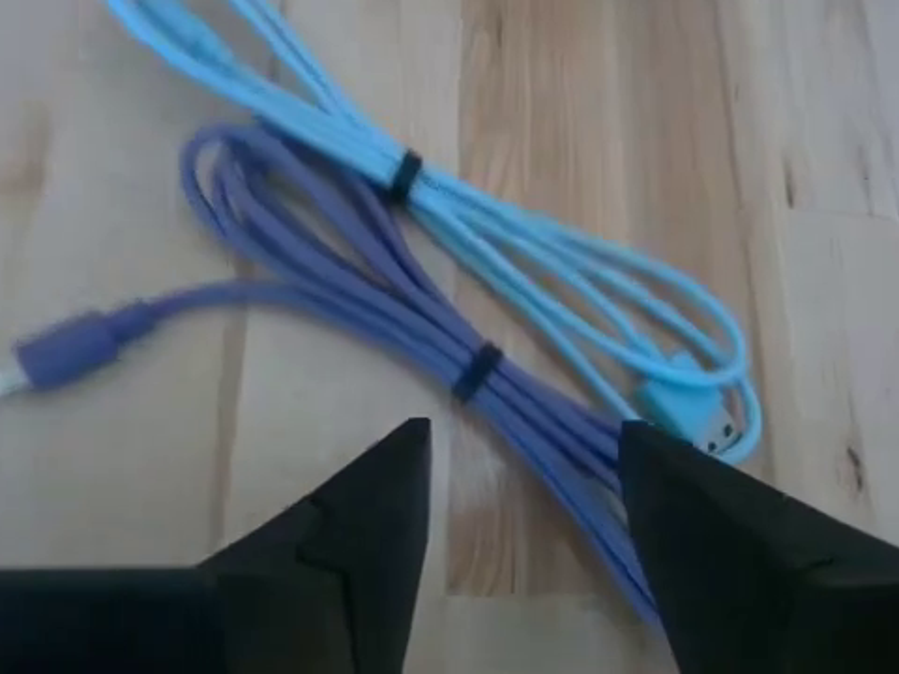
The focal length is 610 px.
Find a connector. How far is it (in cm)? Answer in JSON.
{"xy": [79, 345], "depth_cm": 11.6}
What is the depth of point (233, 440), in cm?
12.0
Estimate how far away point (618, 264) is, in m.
0.149
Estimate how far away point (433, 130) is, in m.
0.148
